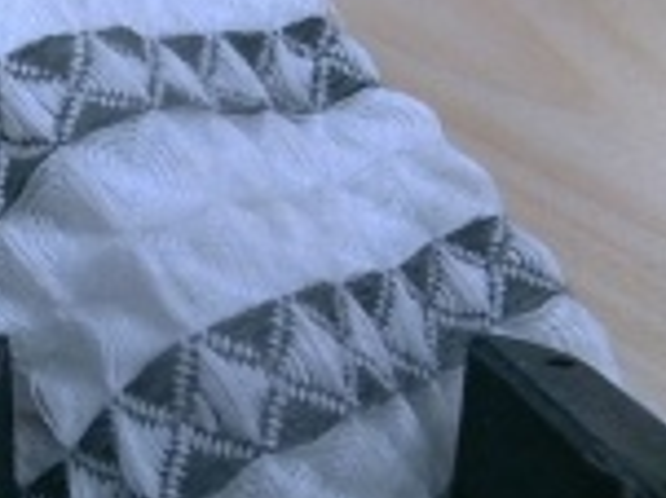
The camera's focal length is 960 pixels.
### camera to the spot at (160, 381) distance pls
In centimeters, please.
Approximately 8.4 cm.

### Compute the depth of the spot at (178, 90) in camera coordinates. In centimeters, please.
It's about 10.2 cm away.

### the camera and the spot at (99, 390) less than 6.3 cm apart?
no

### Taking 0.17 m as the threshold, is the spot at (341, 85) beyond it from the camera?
no

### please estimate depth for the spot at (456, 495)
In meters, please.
I'd estimate 0.091 m.

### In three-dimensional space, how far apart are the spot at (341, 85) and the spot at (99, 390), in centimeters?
Close to 5.1 cm.

